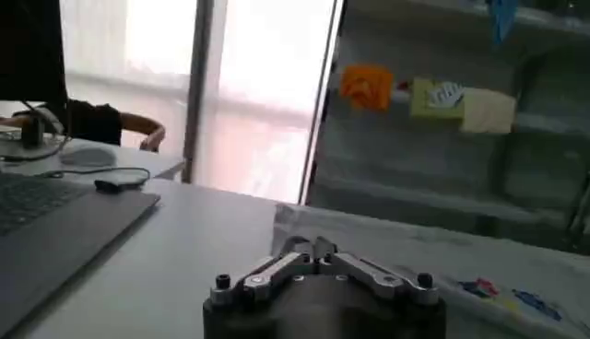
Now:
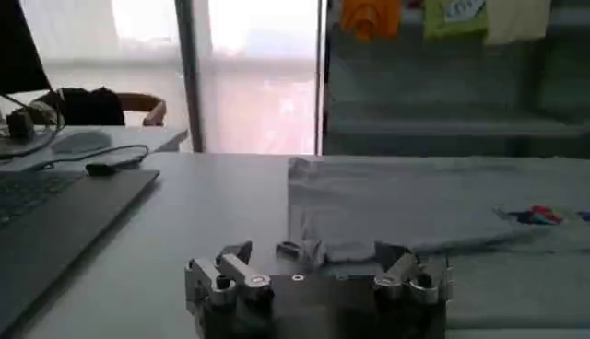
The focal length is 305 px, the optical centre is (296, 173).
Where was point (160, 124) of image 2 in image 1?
[156, 150]
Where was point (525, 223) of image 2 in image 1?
[468, 291]
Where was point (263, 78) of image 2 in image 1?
[261, 122]
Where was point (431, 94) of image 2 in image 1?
[412, 163]
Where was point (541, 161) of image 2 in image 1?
[493, 241]
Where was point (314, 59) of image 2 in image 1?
[311, 114]
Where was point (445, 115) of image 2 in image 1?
[422, 185]
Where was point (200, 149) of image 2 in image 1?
[188, 179]
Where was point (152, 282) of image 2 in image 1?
[149, 294]
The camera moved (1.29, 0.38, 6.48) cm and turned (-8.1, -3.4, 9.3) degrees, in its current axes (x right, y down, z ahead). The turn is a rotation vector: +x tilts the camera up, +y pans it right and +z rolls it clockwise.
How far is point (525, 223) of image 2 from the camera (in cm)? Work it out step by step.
Match in image 1: (468, 291)
Lens distortion: small
Without the rotation = (468, 291) rotated by (8.1, 3.4, -9.3) degrees = (499, 217)
Shift in x = 499 − 525 = -26 px
Pixels from centre = 499 − 296 = 203 px
Depth = (focal length × move right − pixels from centre × move ahead) / shift = (305 × 1.29 − 203 × 6.48) / (-26) = (393.45 − 1315.44) / (-26) = -921.99 / (-26) = 35.5 cm
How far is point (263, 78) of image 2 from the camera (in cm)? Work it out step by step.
Match in image 1: (261, 122)
Lens distortion: small
Without the rotation = (261, 122) rotated by (8.1, 3.4, -9.3) degrees = (267, 82)
Shift in x = 267 − 263 = 4 px, too small to triangulate
Depth by eye ≈ 162.3 cm
